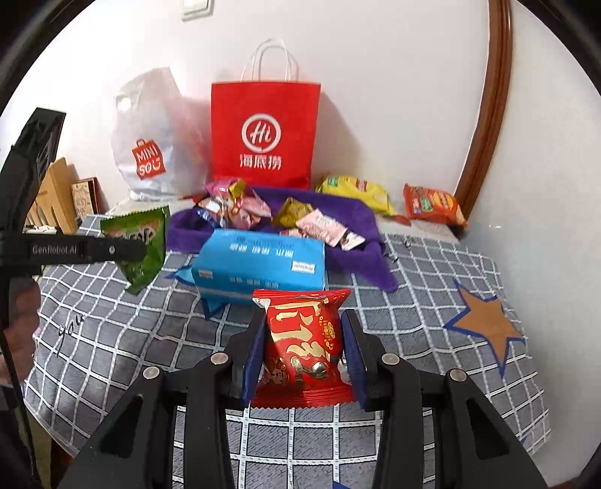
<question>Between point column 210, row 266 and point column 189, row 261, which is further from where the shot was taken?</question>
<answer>Point column 189, row 261</answer>
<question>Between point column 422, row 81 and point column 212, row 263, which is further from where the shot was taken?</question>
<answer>Point column 422, row 81</answer>
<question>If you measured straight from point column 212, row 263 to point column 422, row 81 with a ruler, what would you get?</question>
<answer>62.3 centimeters</answer>
